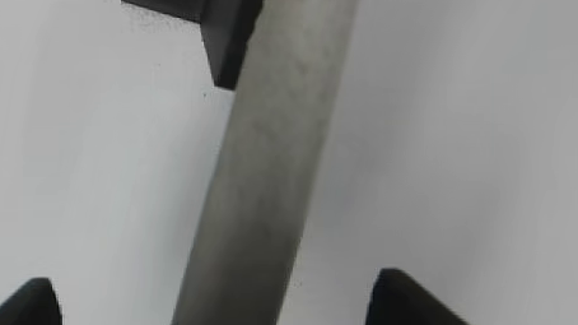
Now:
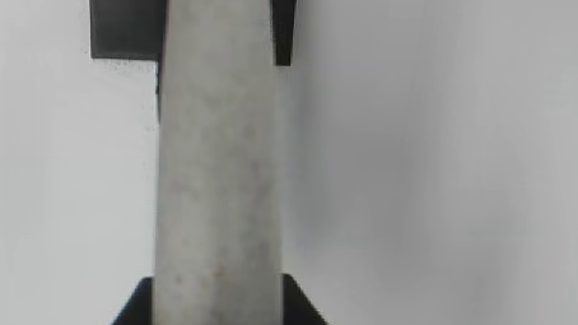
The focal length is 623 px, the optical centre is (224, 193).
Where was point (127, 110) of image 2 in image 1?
[144, 65]
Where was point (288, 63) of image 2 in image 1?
hidden
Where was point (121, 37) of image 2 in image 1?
out of view
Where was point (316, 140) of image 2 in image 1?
[323, 141]
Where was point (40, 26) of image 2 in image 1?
out of view
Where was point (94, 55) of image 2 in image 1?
out of view
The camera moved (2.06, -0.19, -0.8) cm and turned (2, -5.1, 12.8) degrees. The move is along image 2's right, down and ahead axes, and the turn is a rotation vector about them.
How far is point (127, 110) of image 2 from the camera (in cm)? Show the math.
Match in image 1: (144, 65)
Lens distortion: small
Corrected for the turn = (144, 65) rotated by (-2, 5.1, -12.8) degrees = (176, 103)
Disparity in x = 176 - 127 = 49 px
Pixels from centre = 176 - 224 = -48 px
Depth = (focal length * move right - pixels from centre * move ahead) / disparity = (623 * 2.06 - (-48) * (-0.8)) / 49 = (1283.38 - 38.4) / 49 = 1244.98 / 49 = 25.4 cm
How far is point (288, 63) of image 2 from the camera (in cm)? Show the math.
Match in image 1: hidden, so can't triangulate
Depth ≈ 25.0 cm
